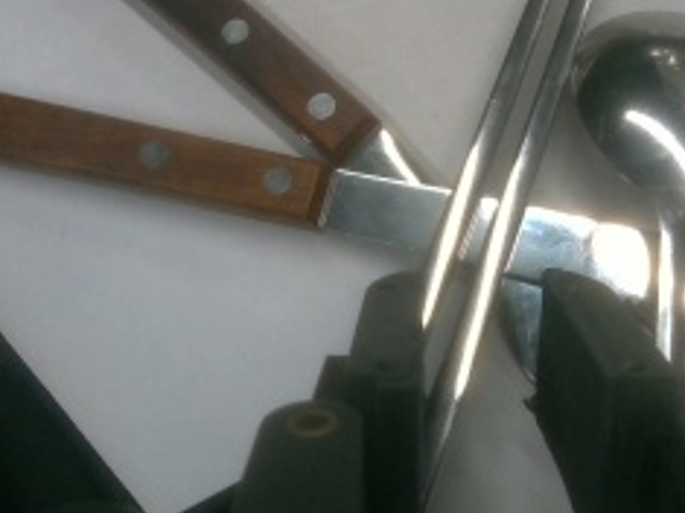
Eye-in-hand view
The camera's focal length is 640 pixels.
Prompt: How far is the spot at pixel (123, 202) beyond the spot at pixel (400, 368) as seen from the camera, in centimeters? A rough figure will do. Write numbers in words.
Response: seven centimetres

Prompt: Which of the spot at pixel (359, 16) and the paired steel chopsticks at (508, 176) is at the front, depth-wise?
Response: the paired steel chopsticks at (508, 176)

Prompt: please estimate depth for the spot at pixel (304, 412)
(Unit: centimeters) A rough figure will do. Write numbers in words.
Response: seven centimetres

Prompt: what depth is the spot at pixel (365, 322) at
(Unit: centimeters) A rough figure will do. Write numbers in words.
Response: nine centimetres

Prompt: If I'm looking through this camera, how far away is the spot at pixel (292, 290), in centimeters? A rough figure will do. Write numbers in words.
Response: thirteen centimetres

